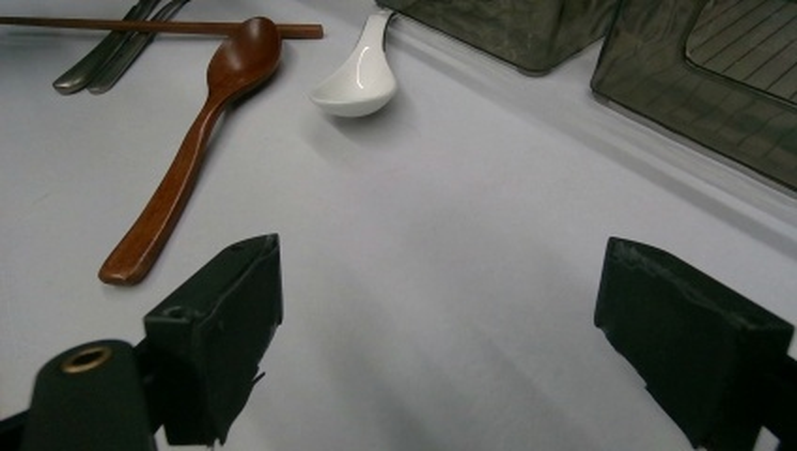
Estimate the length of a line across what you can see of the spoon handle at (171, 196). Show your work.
True size: about 1.5 cm
Edge pixels: (158, 188), (185, 205)
Size in the image = sqrt((185 - 158)^2 + (205 - 188)^2) = 32 px
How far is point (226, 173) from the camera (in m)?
0.193
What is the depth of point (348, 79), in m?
0.214
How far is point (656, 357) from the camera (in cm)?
7.4
